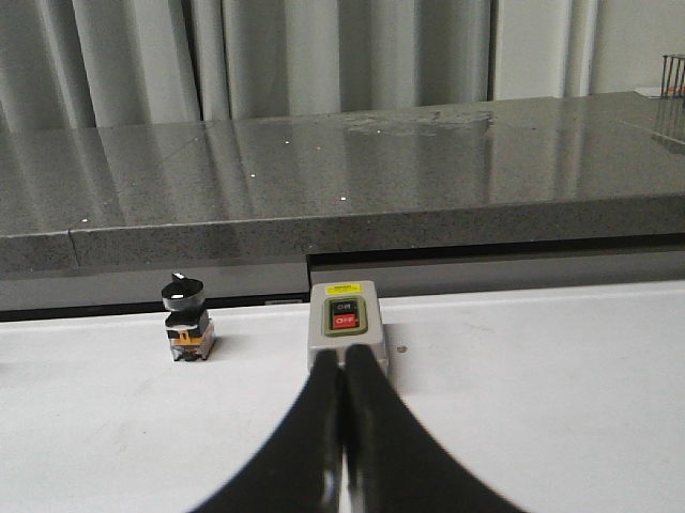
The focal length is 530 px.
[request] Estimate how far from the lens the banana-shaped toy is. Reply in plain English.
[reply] I don't see a banana-shaped toy.
[request] Point to a grey box.
[reply] [343, 319]
[request] Need depth of the spot at [606, 259] from the camera. Reply in plain English.
[reply] By my estimate, the spot at [606, 259] is 52.3 centimeters from the camera.
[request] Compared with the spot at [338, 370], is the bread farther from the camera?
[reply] I don't see any bread in this image.
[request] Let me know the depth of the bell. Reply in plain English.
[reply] I can't spot any bell.
